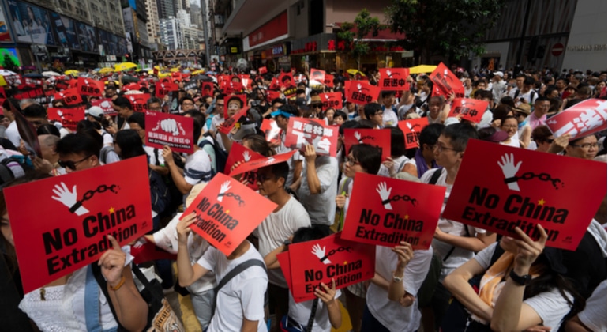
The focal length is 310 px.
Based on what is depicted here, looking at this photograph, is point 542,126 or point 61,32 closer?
point 542,126

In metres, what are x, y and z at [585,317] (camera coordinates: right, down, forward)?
(1.25, 0.67, 1.39)

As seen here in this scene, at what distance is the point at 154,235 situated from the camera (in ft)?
7.32

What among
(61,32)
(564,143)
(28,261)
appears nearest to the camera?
(28,261)

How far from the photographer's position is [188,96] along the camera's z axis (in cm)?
798

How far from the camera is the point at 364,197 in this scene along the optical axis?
1822mm

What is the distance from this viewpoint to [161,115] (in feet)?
11.3

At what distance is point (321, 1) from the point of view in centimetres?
2397

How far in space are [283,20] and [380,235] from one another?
1340 inches

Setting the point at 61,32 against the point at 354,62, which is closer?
the point at 354,62

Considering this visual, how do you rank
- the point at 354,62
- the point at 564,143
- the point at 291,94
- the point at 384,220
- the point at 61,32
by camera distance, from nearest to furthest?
the point at 384,220 → the point at 564,143 → the point at 291,94 → the point at 354,62 → the point at 61,32

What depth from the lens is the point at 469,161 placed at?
157 centimetres

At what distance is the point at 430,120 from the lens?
18.7ft

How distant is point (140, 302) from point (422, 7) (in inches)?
687

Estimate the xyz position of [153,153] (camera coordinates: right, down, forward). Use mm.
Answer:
(-1866, -152, 3867)

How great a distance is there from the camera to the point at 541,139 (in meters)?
3.72

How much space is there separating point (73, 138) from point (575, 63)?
27.6 meters

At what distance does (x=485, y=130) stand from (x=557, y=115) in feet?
3.33

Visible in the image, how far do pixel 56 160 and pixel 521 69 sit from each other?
22992 mm

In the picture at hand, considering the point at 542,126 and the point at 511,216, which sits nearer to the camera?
the point at 511,216

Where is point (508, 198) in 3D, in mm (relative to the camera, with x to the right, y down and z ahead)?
(1003, 160, 1526)

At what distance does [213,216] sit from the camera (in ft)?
6.02

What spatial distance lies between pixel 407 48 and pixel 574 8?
1368 cm
